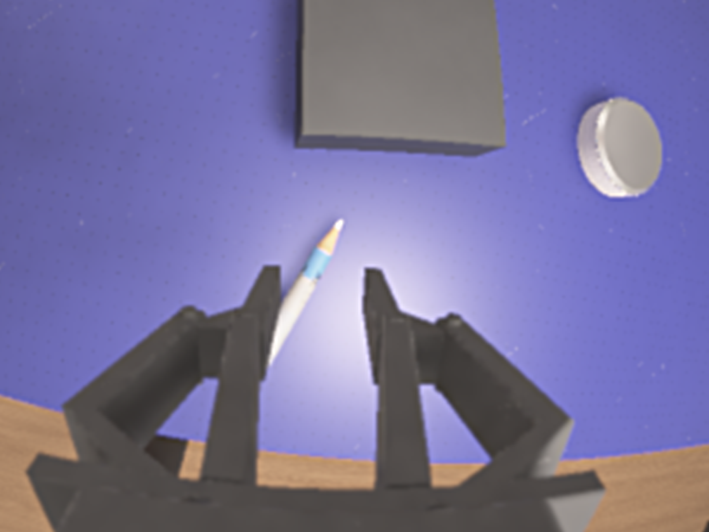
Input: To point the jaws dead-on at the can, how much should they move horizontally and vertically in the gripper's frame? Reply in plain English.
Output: The end effector points straight at the can after shifting 24.7cm right and 3.7cm up.
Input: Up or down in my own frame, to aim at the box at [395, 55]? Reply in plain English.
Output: Judging by the wrist camera, the tool tip reaches alignment with the box by moving up.
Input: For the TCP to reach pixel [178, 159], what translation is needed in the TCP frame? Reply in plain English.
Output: In the tool frame, pixel [178, 159] is offset from the fingertips by 10.3cm left, 2.1cm up and 17.3cm forward.
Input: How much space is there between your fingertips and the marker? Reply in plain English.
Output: Measured at the fingertips, my distance to the marker is 16.1cm.
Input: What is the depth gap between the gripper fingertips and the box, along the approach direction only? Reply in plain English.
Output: Only counting the approach direction, the box is forward of the fingertip plane by 16.4cm.
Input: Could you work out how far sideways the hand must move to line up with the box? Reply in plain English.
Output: The lateral shift required before the jaws line up with the box is 4.6cm right.
